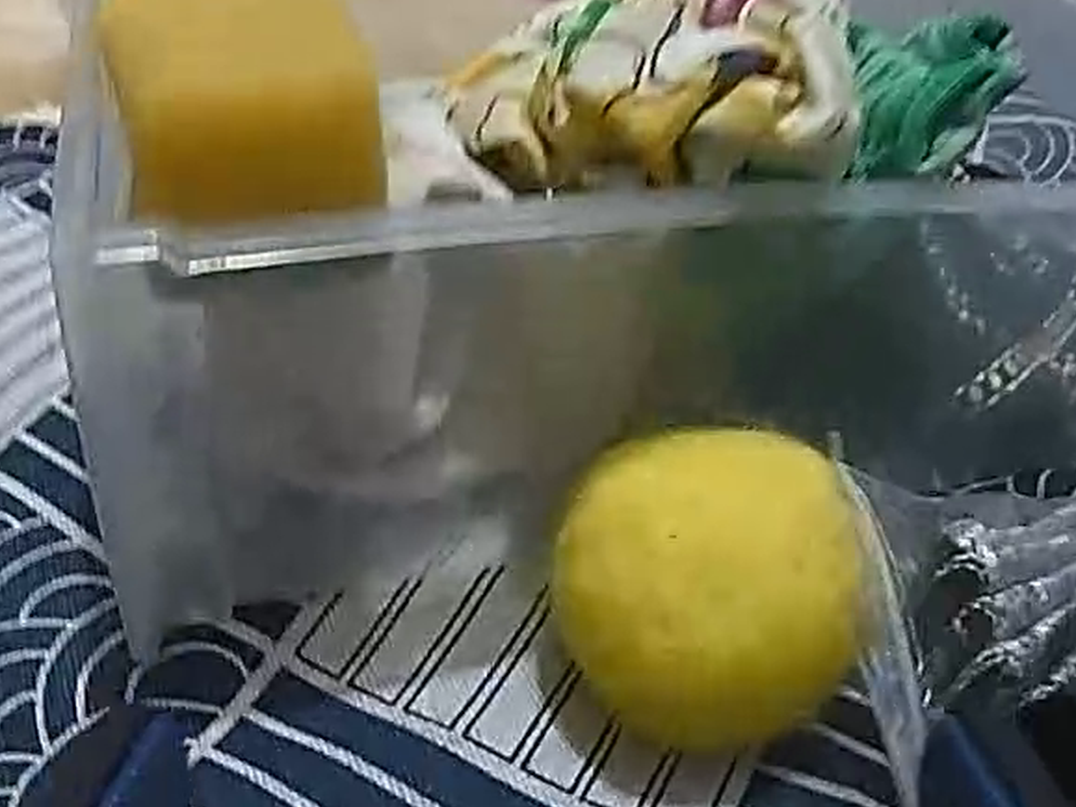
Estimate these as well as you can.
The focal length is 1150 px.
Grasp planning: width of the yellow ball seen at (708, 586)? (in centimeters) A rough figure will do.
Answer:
5 cm
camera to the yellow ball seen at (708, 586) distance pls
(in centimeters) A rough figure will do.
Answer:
15 cm
